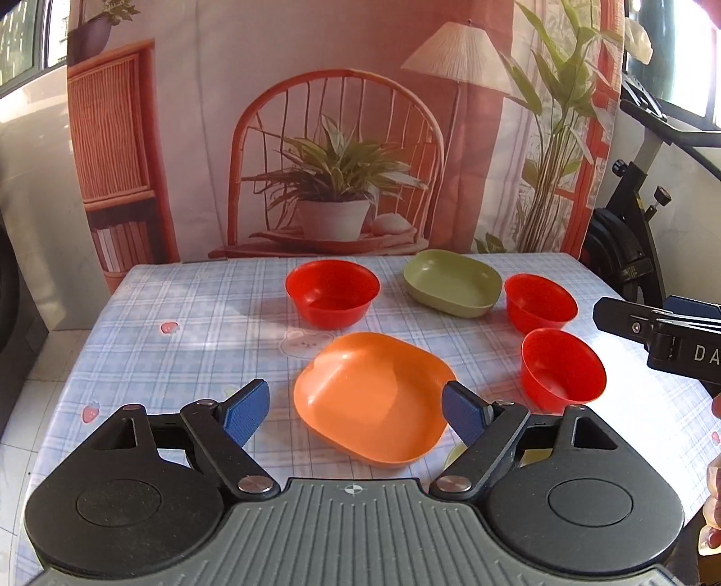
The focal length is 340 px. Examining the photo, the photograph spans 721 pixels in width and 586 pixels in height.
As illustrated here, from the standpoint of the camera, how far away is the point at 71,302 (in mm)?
991

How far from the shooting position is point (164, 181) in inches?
20.66

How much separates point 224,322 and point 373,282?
0.670 feet

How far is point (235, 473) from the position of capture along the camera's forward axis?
0.063m

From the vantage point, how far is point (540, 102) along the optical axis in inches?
21.88

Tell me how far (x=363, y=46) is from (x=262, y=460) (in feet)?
2.025

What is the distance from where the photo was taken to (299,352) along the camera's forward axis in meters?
0.391

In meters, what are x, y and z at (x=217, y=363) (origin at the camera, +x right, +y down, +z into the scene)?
(-0.158, 0.068, 0.365)

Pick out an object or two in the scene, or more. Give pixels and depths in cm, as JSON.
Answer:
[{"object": "orange plate", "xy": [374, 397], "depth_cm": 34.2}, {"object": "green plate", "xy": [453, 282], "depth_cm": 53.0}]

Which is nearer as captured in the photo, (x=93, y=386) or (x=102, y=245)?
(x=93, y=386)

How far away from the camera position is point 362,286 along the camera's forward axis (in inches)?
17.72

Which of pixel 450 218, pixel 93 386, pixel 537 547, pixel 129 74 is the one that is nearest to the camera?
pixel 537 547

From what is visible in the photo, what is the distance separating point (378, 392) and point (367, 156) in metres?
0.438

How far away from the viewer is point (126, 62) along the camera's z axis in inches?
14.33

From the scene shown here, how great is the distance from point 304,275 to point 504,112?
1.749 ft

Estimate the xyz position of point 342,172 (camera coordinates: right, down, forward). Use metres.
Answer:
(-0.021, -0.246, 0.597)

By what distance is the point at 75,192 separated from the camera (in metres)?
0.765

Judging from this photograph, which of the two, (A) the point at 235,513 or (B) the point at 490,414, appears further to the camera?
(B) the point at 490,414
